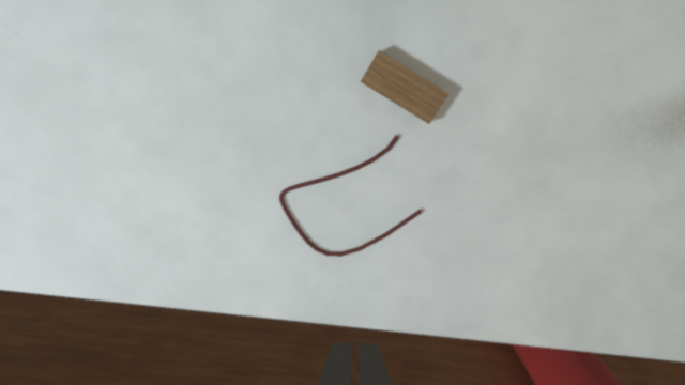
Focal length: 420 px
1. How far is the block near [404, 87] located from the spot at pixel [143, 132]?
0.233 m
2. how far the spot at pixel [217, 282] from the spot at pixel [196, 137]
0.140 m
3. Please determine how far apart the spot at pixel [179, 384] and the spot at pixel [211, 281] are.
0.230 m
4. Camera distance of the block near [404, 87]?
0.343 m
